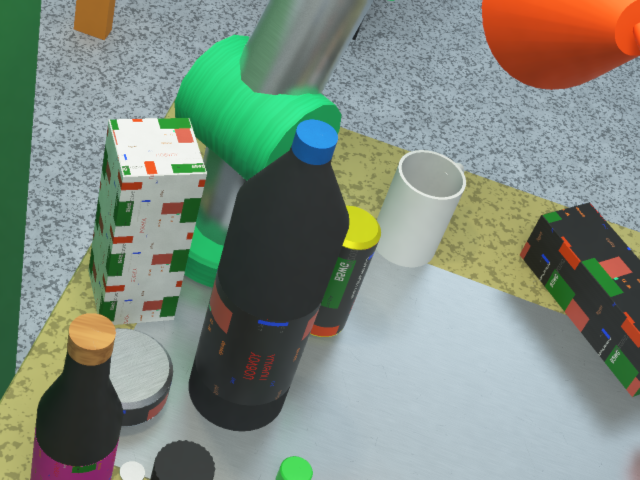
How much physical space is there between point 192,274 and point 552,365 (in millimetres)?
370

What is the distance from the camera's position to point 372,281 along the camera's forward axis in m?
1.128

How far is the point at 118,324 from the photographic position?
101.3 centimetres

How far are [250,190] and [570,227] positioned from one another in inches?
18.32

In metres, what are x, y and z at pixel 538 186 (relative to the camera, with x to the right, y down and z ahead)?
(0.515, -0.126, 2.612)

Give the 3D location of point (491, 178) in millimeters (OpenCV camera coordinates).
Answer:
(401, -144, 2591)

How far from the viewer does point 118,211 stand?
2.958 feet

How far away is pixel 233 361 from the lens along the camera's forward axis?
90.1 cm

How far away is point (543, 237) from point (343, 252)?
0.950ft

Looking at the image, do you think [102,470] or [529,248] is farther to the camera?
[529,248]

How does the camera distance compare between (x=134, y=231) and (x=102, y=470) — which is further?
(x=134, y=231)

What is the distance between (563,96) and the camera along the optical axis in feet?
9.484

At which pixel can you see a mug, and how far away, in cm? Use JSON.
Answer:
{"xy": [416, 211], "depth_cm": 109.8}

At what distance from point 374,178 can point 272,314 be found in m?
0.420

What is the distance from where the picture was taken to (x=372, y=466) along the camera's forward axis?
97.5cm

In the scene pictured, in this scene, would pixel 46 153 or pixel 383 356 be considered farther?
pixel 46 153

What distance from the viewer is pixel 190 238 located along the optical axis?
0.953 m

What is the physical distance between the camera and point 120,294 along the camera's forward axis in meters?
0.982
